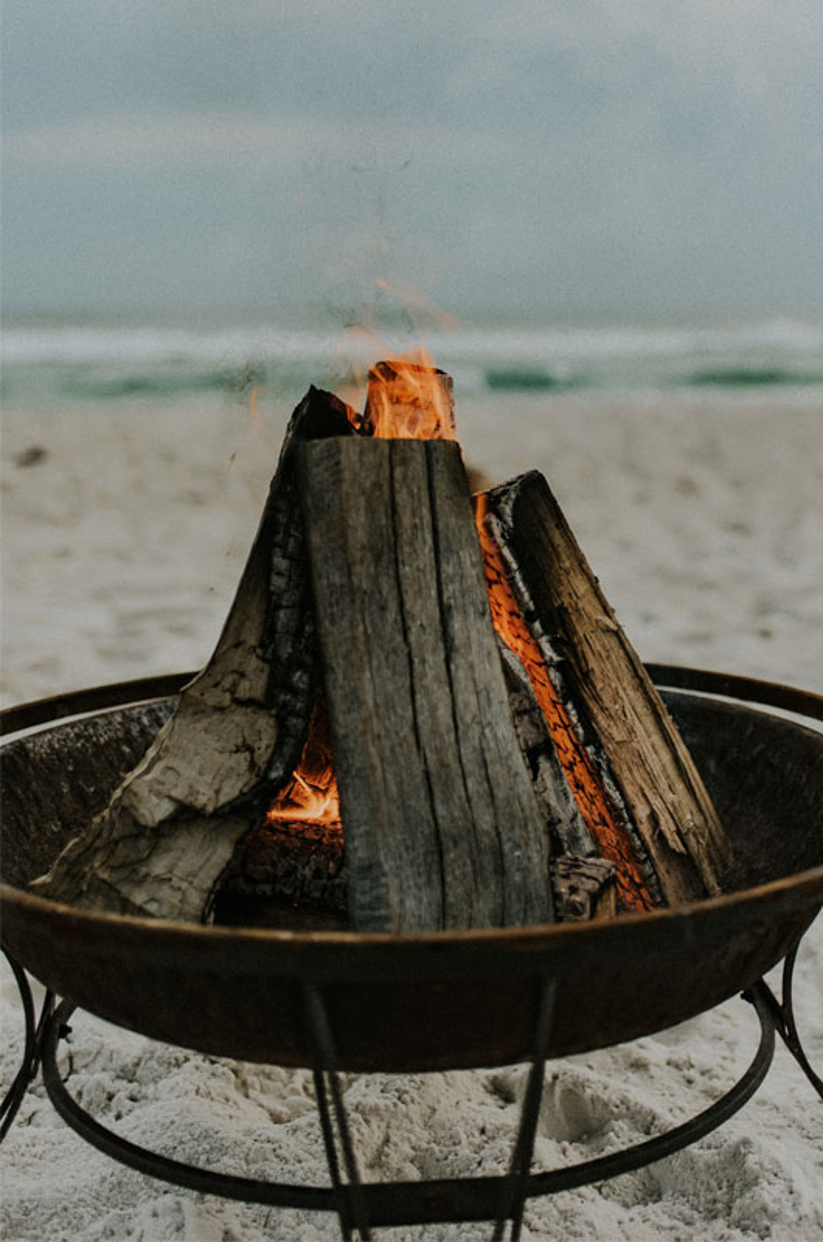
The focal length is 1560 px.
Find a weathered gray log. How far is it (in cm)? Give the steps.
Location: (216, 728)
Edges: (132, 910), (347, 412)
Span in pixels = √((347 - 132)² + (910 - 412)²) = 542 px
True span ≈ 42.0 cm
Distance from the camera = focal length × true span / span in pixels = 1560 × 42.0 / 542 = 120.9 cm
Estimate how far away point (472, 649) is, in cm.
120.8
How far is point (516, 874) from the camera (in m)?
1.156
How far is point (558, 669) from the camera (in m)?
1.290
